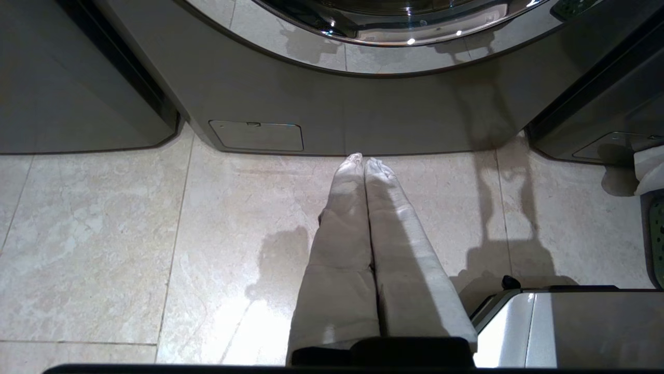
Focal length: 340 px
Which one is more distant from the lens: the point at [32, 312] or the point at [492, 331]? point at [32, 312]
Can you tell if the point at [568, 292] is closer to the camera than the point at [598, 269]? Yes
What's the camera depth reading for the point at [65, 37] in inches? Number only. 17.3
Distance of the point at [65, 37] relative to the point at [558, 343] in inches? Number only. 28.6
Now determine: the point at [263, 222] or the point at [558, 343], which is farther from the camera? point at [263, 222]
